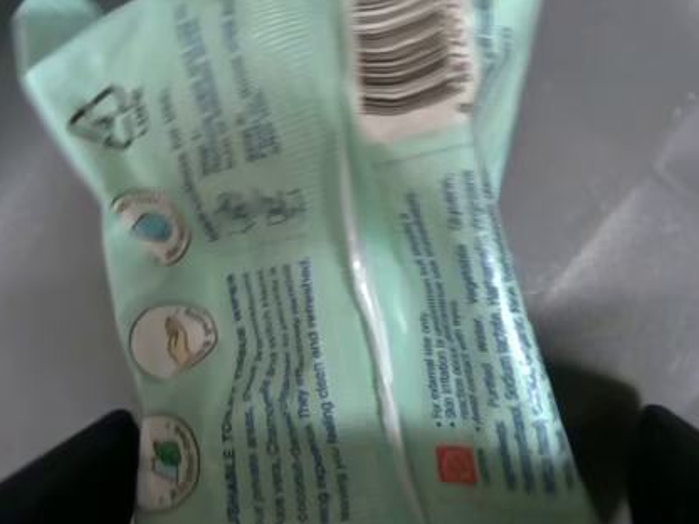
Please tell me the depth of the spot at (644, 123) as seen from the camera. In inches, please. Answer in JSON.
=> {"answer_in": 3.7}
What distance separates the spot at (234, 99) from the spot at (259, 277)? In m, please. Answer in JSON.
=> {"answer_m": 0.027}
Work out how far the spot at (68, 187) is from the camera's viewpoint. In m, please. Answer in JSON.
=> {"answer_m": 0.103}
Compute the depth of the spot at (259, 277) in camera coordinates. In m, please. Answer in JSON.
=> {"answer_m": 0.081}
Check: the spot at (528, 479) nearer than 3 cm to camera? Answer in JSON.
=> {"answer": false}
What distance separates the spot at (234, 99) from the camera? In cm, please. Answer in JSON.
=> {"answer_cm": 8.2}
